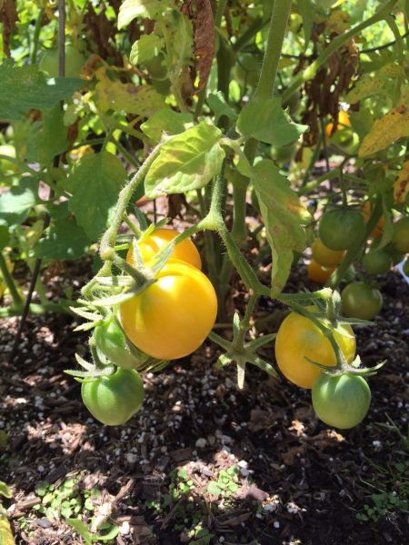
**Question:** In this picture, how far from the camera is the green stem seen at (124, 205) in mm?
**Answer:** 322

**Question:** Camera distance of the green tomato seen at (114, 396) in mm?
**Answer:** 357

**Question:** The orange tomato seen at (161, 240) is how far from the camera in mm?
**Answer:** 348

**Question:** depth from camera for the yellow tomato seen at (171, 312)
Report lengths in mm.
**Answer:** 311

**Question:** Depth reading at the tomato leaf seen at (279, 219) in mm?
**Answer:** 323

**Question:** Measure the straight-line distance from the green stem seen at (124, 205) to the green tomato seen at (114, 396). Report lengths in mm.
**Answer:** 82

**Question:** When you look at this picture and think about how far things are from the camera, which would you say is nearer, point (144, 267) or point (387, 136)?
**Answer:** point (144, 267)

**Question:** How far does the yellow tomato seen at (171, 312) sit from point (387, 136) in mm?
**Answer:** 165

